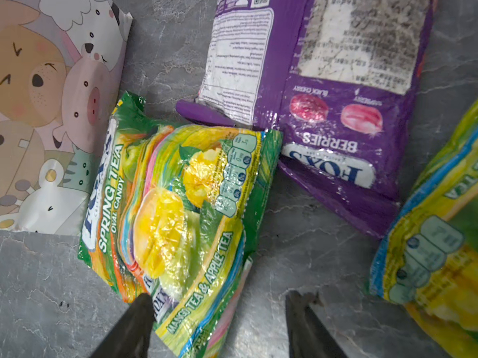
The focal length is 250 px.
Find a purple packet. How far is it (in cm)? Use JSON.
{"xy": [322, 26], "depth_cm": 10.9}
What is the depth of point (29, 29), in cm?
14.2
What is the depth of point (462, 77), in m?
0.115
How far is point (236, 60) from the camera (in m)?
0.137
